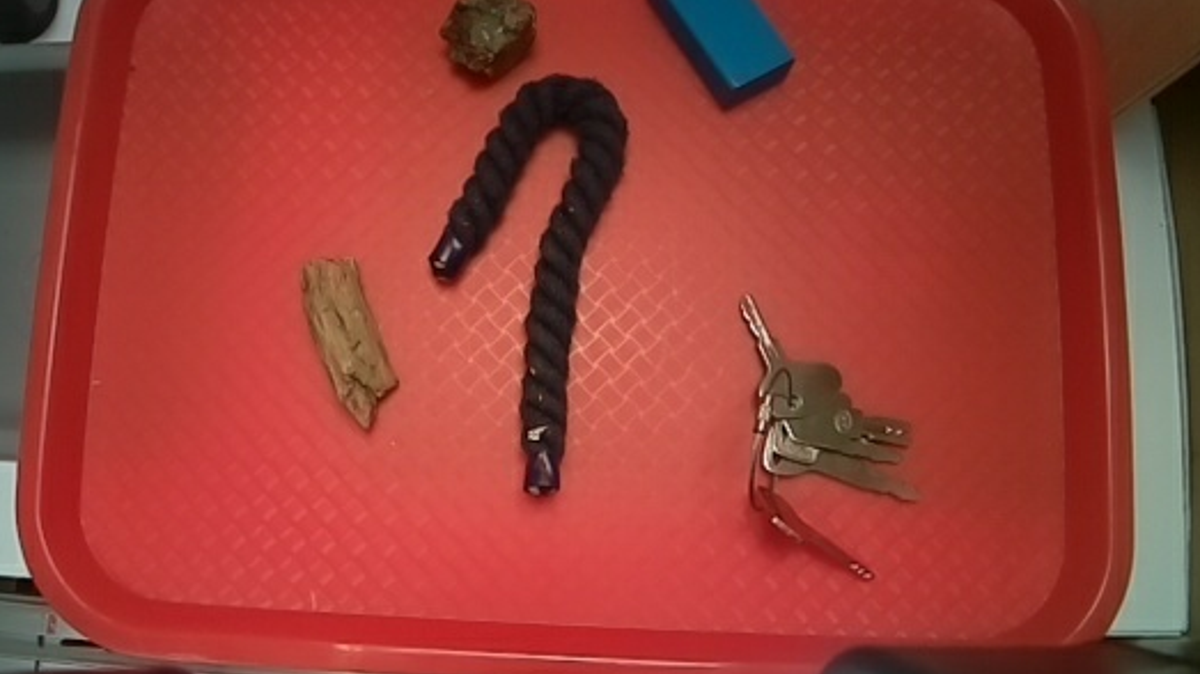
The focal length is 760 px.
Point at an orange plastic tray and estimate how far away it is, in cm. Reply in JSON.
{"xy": [118, 574], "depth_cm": 27.9}
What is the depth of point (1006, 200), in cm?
28.5
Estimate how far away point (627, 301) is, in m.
0.28
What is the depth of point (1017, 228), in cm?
28.4
